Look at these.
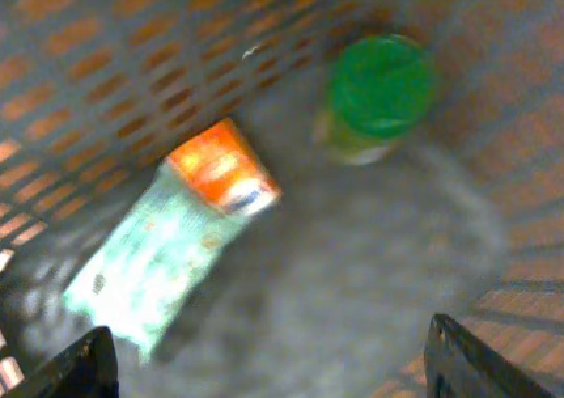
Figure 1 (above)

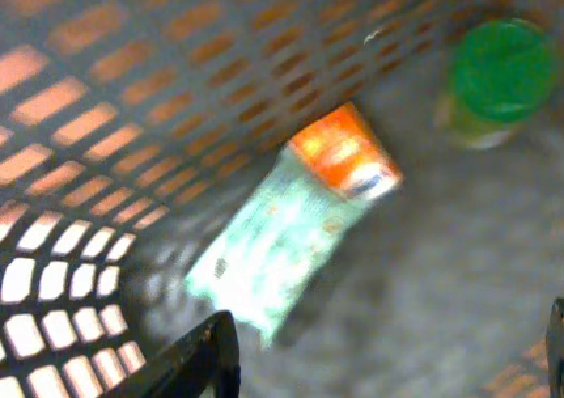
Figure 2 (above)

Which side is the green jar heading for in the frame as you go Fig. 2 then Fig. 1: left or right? left
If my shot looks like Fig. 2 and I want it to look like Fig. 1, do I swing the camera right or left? right
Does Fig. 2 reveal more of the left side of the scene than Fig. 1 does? yes
